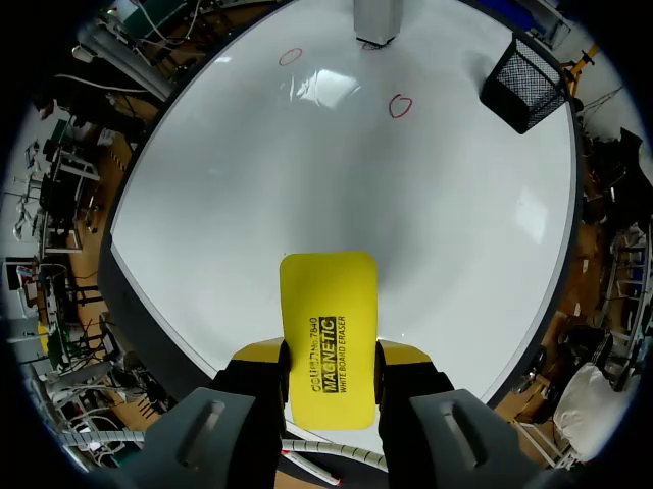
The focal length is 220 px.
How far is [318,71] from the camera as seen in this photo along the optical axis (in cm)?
18.5

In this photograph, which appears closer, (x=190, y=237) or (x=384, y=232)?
(x=384, y=232)

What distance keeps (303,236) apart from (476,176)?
17.5 centimetres

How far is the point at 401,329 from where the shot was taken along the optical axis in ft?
0.558

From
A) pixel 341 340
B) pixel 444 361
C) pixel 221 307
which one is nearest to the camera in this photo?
pixel 341 340

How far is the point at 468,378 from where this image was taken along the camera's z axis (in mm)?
159

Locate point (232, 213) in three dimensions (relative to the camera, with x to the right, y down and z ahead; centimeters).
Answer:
(-9.6, -3.5, 19.0)

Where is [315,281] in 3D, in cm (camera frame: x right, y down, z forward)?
(-0.7, 1.4, 9.6)

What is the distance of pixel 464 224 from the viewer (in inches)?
6.50

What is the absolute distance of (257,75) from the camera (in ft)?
0.635

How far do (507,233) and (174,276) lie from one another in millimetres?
357

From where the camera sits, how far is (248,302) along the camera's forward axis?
186 millimetres

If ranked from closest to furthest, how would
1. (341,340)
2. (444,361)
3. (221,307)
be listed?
(341,340) < (444,361) < (221,307)

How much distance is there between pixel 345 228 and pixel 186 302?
0.623 feet

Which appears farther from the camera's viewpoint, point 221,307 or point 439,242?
point 221,307

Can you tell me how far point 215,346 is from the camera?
0.190 meters

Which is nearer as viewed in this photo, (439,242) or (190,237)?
(439,242)

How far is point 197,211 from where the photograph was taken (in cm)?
19.5

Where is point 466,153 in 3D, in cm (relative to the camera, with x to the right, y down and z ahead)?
(13.2, -9.4, 16.6)

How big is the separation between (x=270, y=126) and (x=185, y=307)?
0.216m

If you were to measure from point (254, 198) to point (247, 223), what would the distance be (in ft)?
0.081

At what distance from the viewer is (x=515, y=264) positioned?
156 millimetres

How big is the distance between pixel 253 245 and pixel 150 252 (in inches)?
6.41
